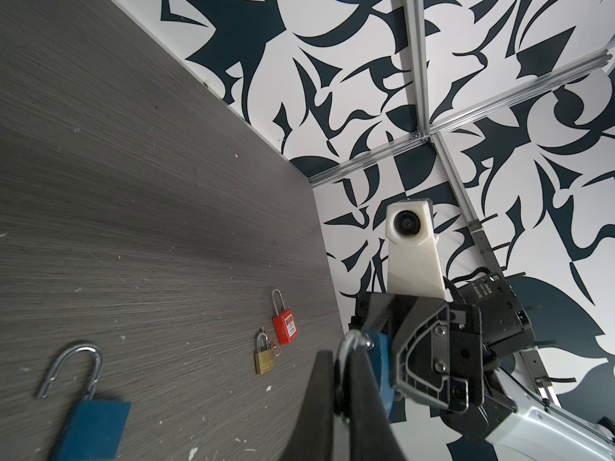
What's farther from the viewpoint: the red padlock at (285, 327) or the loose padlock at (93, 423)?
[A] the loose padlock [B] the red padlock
B
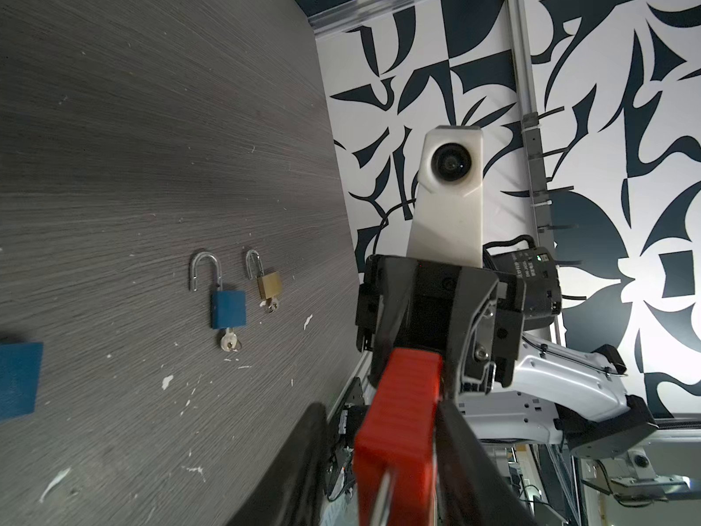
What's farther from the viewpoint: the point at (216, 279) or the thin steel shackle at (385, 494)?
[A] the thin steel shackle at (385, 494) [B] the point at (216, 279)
B
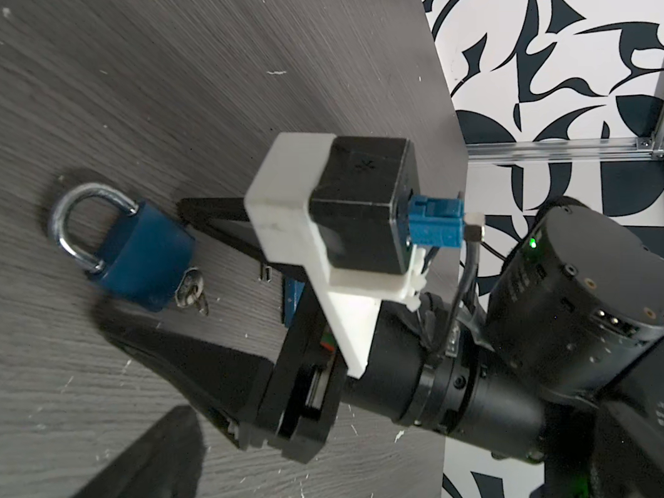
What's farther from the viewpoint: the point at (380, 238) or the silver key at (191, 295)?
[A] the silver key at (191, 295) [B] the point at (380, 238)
A
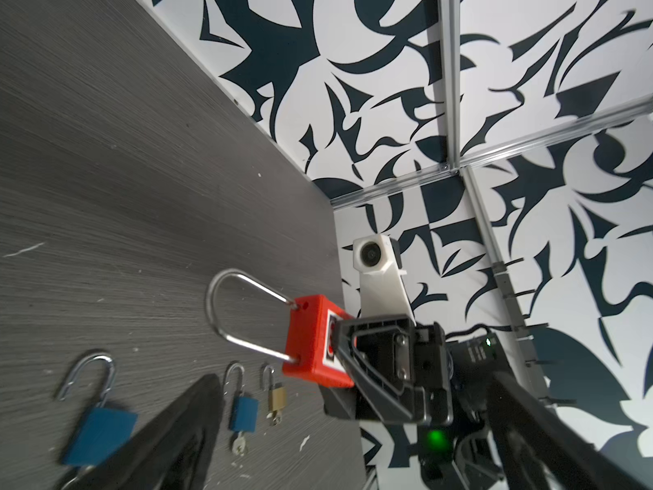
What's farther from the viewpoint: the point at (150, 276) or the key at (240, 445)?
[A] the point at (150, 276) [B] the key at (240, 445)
B
